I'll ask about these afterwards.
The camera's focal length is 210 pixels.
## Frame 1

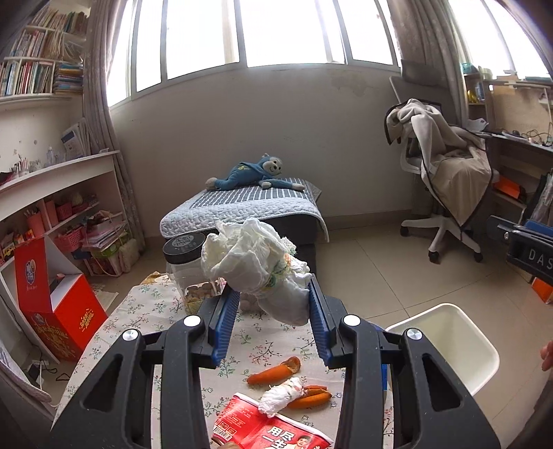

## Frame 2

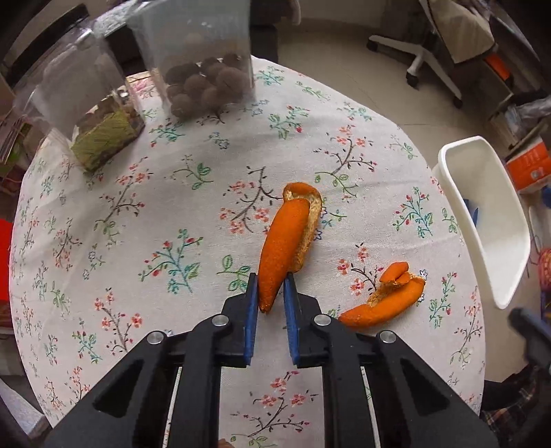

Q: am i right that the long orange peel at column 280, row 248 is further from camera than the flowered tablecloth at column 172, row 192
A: Nope
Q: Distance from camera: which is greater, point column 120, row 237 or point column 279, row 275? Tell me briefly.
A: That's point column 120, row 237.
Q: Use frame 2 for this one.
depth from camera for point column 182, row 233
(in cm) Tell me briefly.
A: Its depth is about 14.6 centimetres.
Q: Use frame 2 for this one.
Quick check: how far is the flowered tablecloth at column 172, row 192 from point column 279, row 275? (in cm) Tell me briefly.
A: Best guess: 10.7 centimetres.
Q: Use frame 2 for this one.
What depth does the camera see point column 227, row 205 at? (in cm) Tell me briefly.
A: The depth is 15.2 centimetres.
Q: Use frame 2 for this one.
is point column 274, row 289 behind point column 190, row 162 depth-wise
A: Nope
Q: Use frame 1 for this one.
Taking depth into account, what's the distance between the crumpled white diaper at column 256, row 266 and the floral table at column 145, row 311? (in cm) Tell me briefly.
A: approx 48.8 centimetres
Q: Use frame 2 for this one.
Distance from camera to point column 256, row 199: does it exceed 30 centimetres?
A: Nope
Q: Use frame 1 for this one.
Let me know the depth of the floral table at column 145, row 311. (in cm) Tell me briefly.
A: 43.1 centimetres or so.
